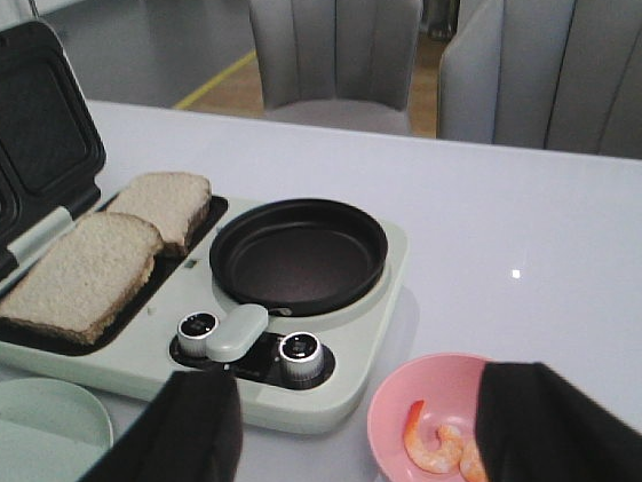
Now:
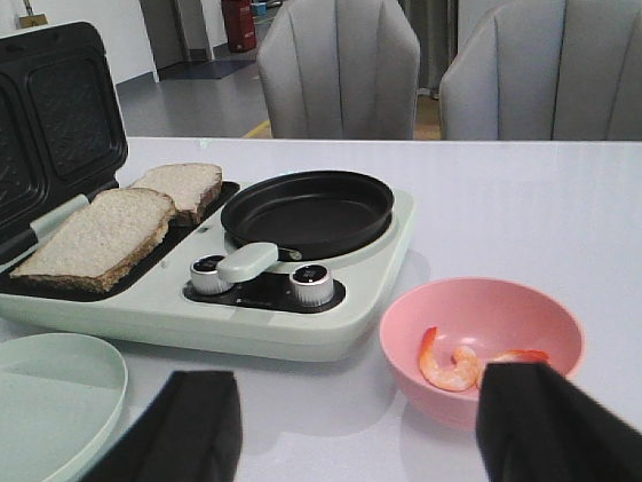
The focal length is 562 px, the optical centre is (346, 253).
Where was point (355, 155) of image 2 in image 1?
[348, 154]
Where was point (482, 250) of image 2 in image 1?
[472, 290]
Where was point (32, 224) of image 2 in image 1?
[10, 247]
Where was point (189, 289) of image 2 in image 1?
[175, 346]
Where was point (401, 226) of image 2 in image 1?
[393, 275]
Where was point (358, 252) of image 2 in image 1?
[349, 309]
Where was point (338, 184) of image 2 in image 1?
[331, 215]
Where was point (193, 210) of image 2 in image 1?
[181, 242]
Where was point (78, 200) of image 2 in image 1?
[57, 215]
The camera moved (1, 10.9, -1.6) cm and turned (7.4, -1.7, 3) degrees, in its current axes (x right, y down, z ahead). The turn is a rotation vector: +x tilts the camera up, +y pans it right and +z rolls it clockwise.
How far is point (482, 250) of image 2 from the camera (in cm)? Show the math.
Same point in image 1: (472, 290)
Lens distortion: small
Without the rotation = (472, 290) rotated by (-7.4, 1.7, -3) degrees = (496, 357)
Disparity in y = 357 − 250 = 107 px
Pixels from centre = 357 − 253 = 104 px
Depth = (focal length × move down − pixels from centre × move ahead) / disparity = (562 × 10.9 − 104 × (-1.6)) / 107 = (6125.8 − (-166.4)) / 107 = 6292.2 / 107 = 58.8 cm
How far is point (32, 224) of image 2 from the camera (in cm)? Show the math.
Same point in image 1: (10, 247)
Lens distortion: small
Without the rotation = (10, 247) rotated by (-7.4, 1.7, -3) degrees = (31, 336)
Disparity in y = 336 − 224 = 112 px
Pixels from centre = 336 − 253 = 83 px
Depth = (focal length × move down − pixels from centre × move ahead) / disparity = (562 × 10.9 − 83 × (-1.6)) / 112 = (6125.8 − (-132.8)) / 112 = 6258.6 / 112 = 55.9 cm
